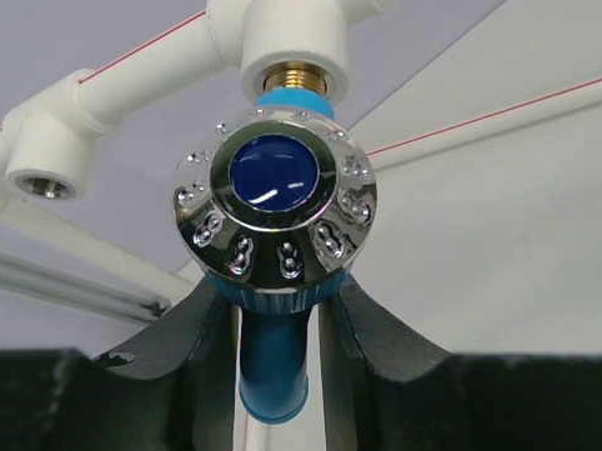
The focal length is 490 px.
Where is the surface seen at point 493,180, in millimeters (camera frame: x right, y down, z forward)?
(203, -48, 519)

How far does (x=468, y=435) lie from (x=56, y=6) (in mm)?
498

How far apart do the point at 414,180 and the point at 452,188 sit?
1.91 inches

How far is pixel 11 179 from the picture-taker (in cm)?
23.2

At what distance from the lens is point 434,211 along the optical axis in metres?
0.545

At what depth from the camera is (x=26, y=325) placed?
0.593 metres

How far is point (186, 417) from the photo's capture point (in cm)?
6.3

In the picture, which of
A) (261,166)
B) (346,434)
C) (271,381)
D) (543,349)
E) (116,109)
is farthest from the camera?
(543,349)

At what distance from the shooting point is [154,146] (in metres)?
0.574

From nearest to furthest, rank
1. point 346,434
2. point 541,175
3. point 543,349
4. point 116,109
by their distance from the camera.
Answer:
point 346,434
point 116,109
point 543,349
point 541,175

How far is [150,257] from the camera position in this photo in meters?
0.710

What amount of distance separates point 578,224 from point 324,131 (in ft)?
1.429

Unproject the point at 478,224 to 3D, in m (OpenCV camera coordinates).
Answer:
(0.184, -0.002, 0.512)

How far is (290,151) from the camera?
0.326 ft

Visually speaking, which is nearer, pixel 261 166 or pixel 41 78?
pixel 261 166

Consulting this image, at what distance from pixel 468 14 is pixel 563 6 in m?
0.104

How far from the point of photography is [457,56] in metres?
0.602

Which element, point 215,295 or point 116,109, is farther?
point 116,109

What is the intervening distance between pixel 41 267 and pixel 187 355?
0.654 metres

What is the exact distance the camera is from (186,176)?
0.101m

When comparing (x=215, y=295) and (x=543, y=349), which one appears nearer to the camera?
(x=215, y=295)

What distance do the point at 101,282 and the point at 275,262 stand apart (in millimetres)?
682

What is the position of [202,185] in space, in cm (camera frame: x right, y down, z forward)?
(-2.0, -0.8, 9.9)
